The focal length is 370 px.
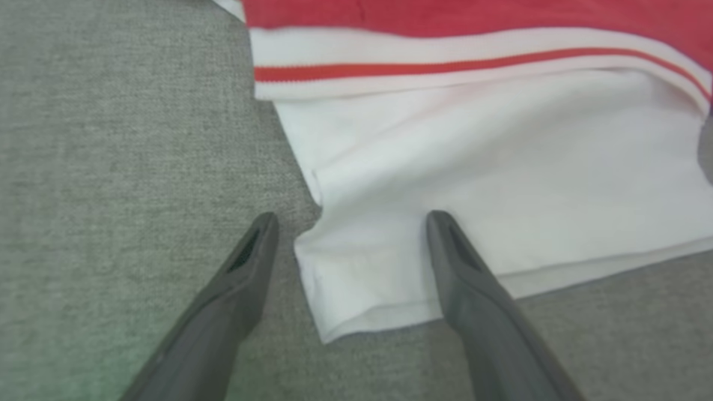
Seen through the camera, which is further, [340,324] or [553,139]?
[553,139]

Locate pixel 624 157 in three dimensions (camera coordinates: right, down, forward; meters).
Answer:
(0.093, -0.015, 0.124)

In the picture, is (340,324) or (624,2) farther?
(624,2)

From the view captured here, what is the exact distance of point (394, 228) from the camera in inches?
4.18

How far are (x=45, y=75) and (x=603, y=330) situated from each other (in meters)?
0.188

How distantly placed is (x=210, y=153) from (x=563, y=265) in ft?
0.370

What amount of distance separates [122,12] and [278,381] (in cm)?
13.2

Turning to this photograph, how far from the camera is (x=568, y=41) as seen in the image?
12.1 centimetres

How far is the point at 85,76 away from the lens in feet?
0.360

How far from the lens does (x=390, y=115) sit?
0.111m

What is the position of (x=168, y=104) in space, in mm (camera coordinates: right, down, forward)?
(-58, -30, 110)

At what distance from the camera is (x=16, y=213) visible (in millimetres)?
90

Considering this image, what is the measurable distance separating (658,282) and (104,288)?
6.50 inches

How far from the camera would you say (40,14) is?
0.118 m

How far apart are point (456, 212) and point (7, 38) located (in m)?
0.156

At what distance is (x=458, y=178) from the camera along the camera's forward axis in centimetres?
11.1

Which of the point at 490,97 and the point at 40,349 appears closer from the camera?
the point at 40,349

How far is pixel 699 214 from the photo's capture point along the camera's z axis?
0.123 m

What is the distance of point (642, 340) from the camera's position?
0.352 feet

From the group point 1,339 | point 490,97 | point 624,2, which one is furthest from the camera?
point 624,2

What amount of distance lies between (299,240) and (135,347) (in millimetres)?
48

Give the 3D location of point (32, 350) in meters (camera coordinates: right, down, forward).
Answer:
(-0.077, 0.036, 0.080)

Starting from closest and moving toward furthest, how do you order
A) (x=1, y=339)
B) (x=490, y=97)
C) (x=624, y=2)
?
(x=1, y=339) < (x=490, y=97) < (x=624, y=2)
